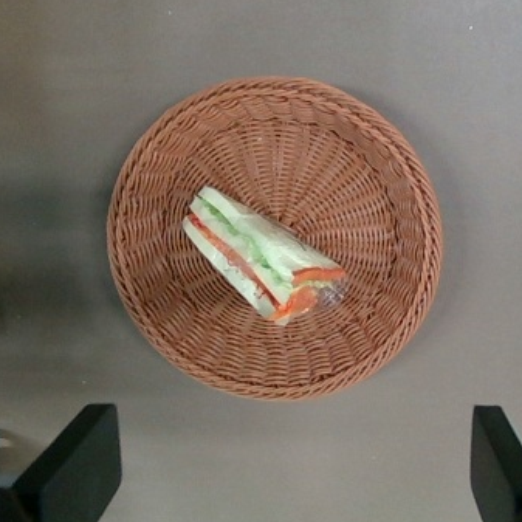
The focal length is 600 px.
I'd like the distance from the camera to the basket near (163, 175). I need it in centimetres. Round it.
54
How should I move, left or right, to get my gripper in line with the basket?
left
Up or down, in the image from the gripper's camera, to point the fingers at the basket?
up
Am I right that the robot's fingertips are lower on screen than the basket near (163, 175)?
yes
